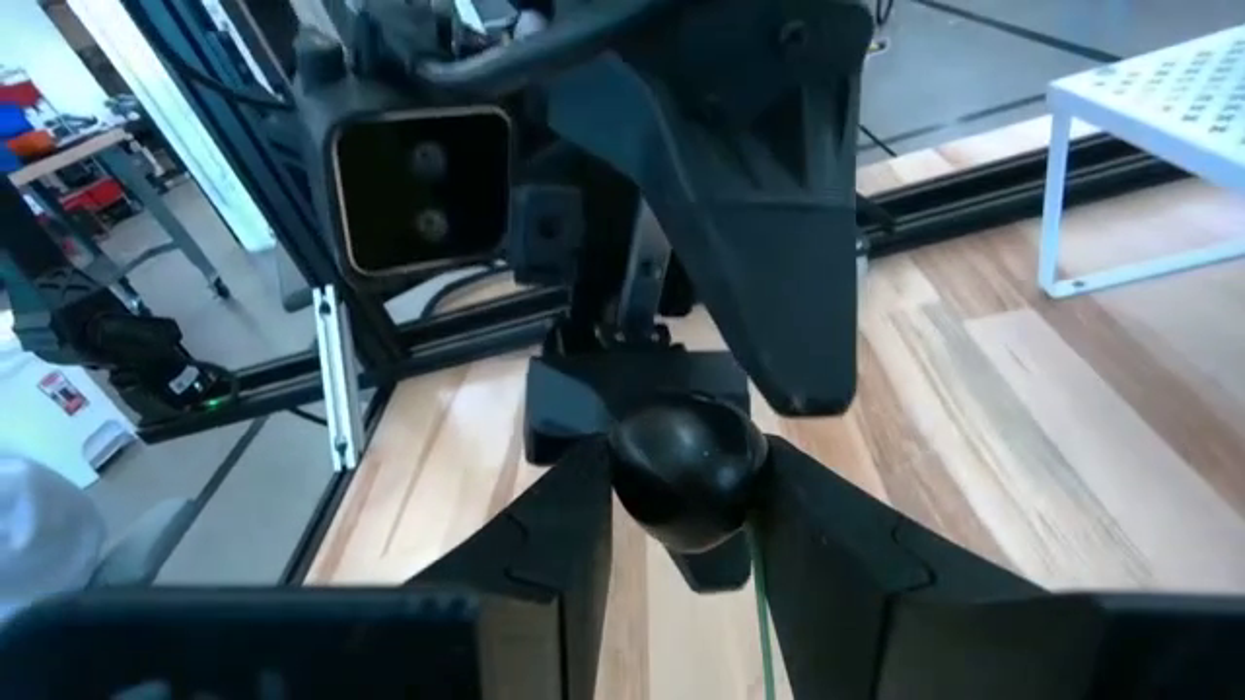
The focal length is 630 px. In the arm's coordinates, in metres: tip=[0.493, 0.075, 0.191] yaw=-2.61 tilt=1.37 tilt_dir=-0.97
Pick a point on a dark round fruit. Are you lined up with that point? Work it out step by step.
Dark round fruit: at (685, 457)
Spot straight below the gripper: (686, 457)
Offset right in the image ≈ 0.002 m
Offset up in the image ≈ -0.014 m
Image right, in the arm's axes = (cos(yaw), sin(yaw)) = (cos(-2.61), sin(-2.61)) = (-0.862, -0.507)
Image up, in the arm's axes = (-sin(yaw), cos(yaw)) = (0.507, -0.862)
Move = offset right · image right + offset up · image up = 0.002 · (-0.862, -0.507) + (-0.014) · (0.507, -0.862) = (-0.009, 0.011) m
New position = tip + move = (0.493, 0.075) + (-0.009, 0.011) = (0.484, 0.086) m
Distance to move = √((-0.009)² + 0.011²) = 0.014 m
Lined up (within 0.02 m)? 0.014 < 0.02, so yes
